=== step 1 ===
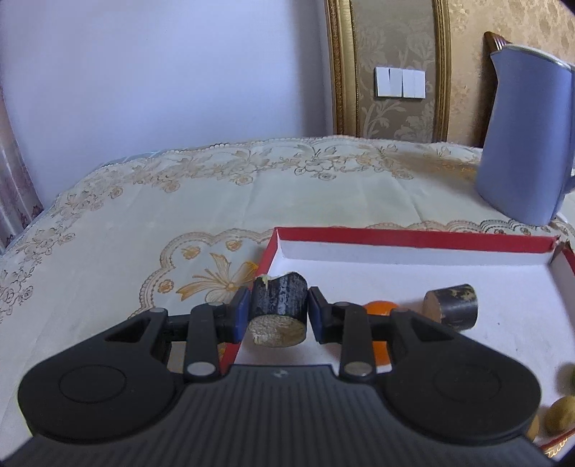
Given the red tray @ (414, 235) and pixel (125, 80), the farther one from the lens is pixel (125, 80).
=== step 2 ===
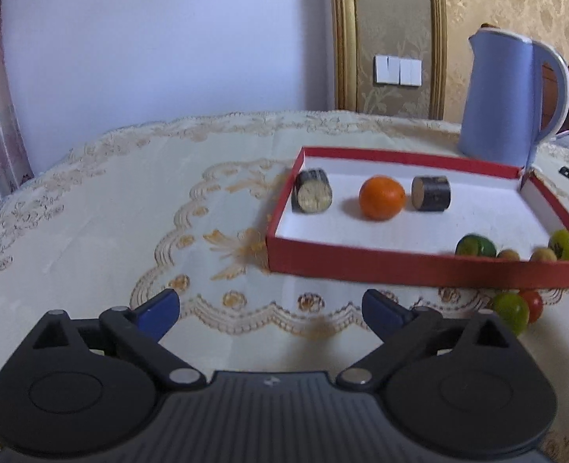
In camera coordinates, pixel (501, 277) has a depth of 175 millimeters.
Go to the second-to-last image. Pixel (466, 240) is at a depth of 200 millimeters.
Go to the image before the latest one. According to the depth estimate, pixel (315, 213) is 310 millimeters from the camera.
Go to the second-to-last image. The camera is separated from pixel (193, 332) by 77 millimeters.
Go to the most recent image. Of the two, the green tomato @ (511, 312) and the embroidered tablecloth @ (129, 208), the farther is the embroidered tablecloth.
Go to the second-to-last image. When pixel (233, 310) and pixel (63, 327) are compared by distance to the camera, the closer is pixel (233, 310).
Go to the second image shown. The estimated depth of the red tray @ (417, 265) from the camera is 184 millimeters.
